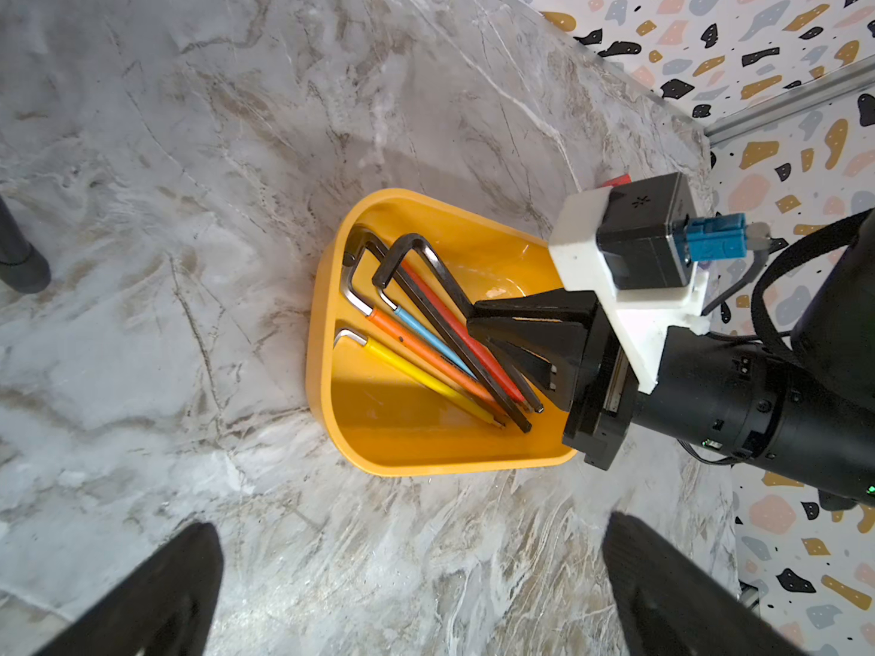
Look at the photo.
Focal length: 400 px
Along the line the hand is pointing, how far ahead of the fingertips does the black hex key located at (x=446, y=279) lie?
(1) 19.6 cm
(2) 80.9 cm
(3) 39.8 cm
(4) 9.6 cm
(1)
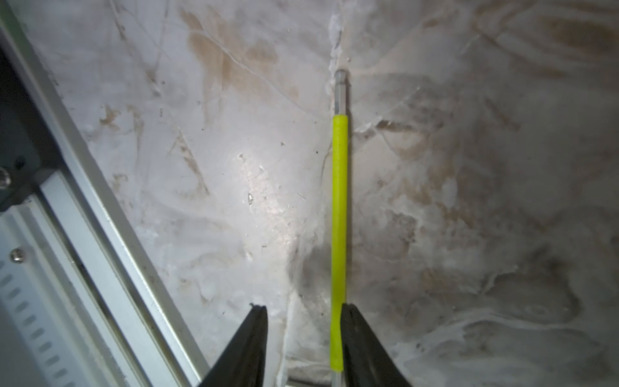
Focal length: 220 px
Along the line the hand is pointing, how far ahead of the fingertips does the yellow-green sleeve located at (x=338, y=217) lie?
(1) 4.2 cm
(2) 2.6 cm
(2)
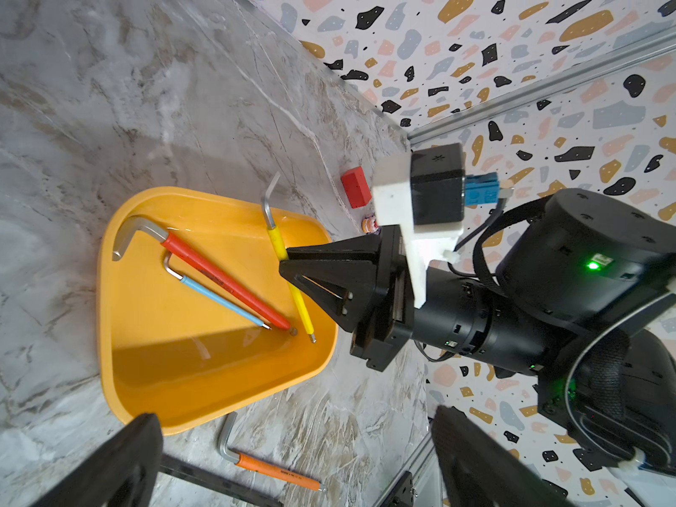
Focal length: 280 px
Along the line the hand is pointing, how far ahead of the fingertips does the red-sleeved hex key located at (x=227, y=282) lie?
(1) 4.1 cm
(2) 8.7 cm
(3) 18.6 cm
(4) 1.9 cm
(3)
